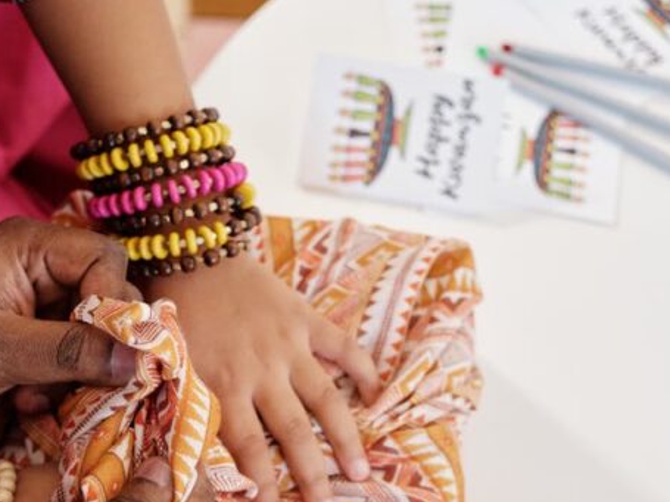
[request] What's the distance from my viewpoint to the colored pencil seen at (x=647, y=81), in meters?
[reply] 0.829
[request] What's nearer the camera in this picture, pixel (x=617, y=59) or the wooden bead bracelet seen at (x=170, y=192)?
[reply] wooden bead bracelet seen at (x=170, y=192)
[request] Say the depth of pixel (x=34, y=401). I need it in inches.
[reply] 26.1
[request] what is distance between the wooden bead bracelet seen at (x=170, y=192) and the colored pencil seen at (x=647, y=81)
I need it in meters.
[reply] 0.294
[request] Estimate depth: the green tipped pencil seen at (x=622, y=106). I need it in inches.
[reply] 32.4
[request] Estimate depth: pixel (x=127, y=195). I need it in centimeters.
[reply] 69.0
